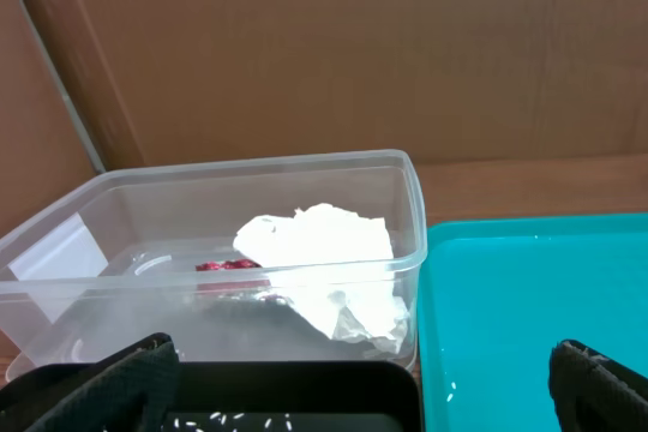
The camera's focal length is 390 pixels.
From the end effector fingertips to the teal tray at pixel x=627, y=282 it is 34.3 cm.
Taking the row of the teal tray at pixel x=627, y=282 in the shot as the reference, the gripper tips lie below it.
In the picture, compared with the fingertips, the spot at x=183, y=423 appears lower.
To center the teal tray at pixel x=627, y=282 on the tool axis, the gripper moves 23.3 cm right and 13.2 cm down.
